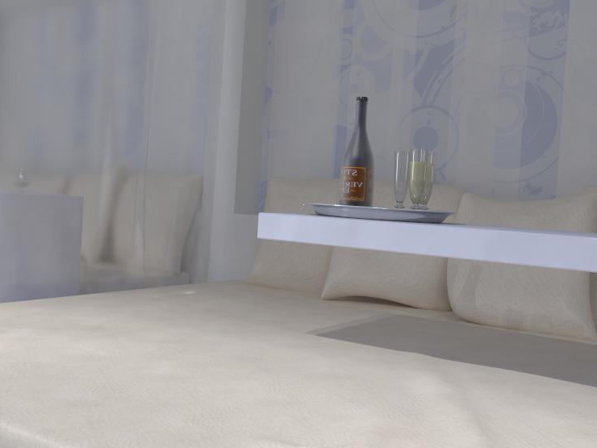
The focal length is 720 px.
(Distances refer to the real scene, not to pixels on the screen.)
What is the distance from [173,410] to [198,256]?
6.81 feet

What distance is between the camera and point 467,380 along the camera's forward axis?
1.62 metres

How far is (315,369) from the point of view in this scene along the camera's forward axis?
162cm

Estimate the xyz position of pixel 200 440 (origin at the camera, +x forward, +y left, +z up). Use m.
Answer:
(1.13, 0.16, -0.34)

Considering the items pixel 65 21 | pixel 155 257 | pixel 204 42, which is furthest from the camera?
pixel 204 42

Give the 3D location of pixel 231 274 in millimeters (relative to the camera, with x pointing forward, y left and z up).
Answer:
(3388, 321, -241)

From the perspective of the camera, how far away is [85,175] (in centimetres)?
273

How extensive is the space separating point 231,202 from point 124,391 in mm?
2071

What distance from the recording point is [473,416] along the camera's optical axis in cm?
131

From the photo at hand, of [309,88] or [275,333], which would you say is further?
[309,88]

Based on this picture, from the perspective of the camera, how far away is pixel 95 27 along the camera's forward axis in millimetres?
2685

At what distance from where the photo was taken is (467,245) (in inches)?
60.1

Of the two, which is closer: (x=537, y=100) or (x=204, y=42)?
(x=537, y=100)

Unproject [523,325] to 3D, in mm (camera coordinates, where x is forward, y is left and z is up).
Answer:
(2389, -734, -333)

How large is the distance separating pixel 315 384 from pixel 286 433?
309 millimetres

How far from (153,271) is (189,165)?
1.71 feet

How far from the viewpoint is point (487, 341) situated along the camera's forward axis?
216cm

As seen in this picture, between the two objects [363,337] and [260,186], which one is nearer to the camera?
[363,337]

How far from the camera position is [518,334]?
232cm

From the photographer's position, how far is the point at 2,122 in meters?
2.38

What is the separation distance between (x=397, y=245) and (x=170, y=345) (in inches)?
24.6

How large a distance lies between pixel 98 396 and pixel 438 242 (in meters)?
0.77

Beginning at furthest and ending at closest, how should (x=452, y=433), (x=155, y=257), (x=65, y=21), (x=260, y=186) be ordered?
(x=260, y=186) → (x=155, y=257) → (x=65, y=21) → (x=452, y=433)
